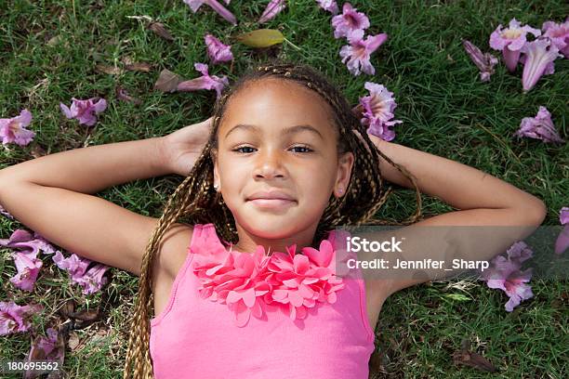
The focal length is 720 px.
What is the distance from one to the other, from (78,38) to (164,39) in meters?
0.38

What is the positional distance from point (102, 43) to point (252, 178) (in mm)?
1219

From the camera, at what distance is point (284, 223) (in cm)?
246

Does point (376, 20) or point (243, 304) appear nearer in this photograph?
point (243, 304)

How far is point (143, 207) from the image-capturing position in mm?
3096

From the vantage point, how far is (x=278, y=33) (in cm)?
319

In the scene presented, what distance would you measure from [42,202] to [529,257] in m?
2.01

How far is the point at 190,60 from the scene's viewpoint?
10.5 feet

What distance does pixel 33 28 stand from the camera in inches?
128

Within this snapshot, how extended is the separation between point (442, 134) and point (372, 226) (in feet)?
1.82

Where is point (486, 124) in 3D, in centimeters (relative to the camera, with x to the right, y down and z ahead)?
(90, -29, 322)

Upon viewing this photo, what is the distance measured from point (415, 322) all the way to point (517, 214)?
0.62 m

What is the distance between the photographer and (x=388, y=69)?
10.6 ft

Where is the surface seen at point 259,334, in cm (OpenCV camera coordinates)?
(-9, 51, 254)

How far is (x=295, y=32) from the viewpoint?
322 cm

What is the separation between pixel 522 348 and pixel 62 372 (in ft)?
6.27

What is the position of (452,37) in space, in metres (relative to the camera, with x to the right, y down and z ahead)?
(0.76, -0.69, 3.28)

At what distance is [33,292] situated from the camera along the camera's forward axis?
306 cm

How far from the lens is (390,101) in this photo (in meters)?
3.08

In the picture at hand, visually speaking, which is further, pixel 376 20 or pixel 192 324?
pixel 376 20

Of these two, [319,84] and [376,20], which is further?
[376,20]
